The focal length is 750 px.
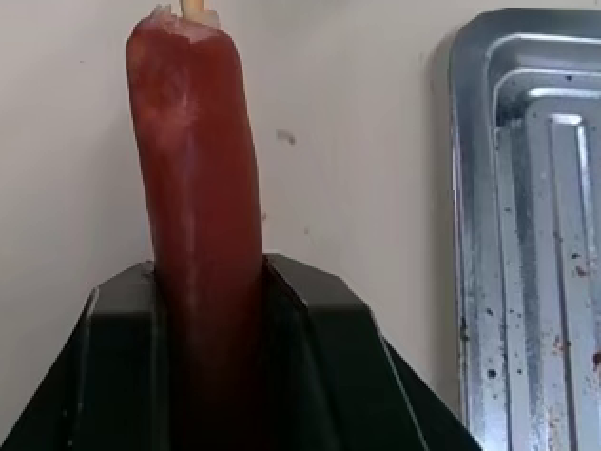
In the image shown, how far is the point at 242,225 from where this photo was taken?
0.293ft

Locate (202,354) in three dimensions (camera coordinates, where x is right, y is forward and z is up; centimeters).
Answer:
(-1.1, 8.4, -1.5)

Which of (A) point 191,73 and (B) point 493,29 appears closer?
(A) point 191,73

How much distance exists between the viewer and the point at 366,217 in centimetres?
16.7

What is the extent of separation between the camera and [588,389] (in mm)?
154

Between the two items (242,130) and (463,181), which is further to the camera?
(463,181)

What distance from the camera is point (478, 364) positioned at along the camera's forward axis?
0.150m

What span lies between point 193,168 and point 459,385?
0.287ft

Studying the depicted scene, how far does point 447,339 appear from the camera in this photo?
15.8 cm

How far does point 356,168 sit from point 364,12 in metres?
0.042

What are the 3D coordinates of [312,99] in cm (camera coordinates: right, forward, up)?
(0.2, 17.6, 2.9)

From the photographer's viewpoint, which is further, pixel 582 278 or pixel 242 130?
pixel 582 278

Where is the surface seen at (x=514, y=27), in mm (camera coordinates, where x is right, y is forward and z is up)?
(45, 170, 43)

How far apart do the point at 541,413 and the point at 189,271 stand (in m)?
0.093

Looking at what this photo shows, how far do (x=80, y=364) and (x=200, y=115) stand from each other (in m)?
0.033

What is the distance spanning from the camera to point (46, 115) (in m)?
0.162

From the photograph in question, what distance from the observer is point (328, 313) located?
0.077 metres

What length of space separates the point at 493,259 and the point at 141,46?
0.304 feet

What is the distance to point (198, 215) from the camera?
86 mm

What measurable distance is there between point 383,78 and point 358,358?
4.62 inches

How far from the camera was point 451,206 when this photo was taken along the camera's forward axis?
6.60 inches
